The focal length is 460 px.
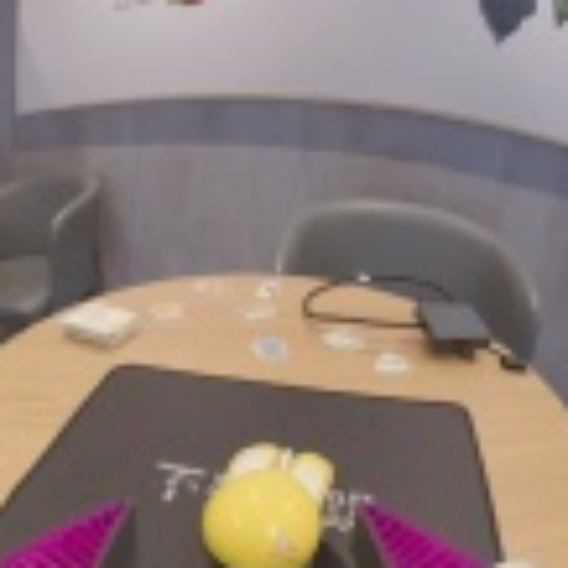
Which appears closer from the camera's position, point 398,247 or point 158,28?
point 398,247

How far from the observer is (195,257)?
1634mm

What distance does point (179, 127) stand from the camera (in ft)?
4.790

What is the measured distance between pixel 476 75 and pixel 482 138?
0.631 ft

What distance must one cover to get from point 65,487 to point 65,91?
65.47 inches

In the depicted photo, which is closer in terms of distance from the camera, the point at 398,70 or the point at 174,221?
the point at 398,70

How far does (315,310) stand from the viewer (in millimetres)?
514

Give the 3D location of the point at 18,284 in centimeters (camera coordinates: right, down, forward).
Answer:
(-94.8, -2.7, 144.6)

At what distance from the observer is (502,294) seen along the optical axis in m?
0.999

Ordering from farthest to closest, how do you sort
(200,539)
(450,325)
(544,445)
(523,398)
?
1. (450,325)
2. (523,398)
3. (544,445)
4. (200,539)

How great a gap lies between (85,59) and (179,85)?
412mm

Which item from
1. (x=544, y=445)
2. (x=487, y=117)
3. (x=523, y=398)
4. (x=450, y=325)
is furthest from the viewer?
(x=487, y=117)

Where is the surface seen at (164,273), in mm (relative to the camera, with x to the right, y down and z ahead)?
(-451, -47, 1694)

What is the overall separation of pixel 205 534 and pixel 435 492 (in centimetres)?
14.8

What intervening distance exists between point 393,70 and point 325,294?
938mm

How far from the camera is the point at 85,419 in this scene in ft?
0.996

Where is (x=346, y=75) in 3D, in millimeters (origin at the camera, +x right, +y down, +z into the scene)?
(191, -617, 1235)

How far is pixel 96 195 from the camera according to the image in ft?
4.847

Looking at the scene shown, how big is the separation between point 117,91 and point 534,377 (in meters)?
1.533

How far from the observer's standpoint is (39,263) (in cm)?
163.4

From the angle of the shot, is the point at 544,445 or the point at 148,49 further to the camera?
the point at 148,49

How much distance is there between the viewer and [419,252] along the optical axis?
1.169 meters

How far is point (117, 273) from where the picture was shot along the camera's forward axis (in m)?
1.756
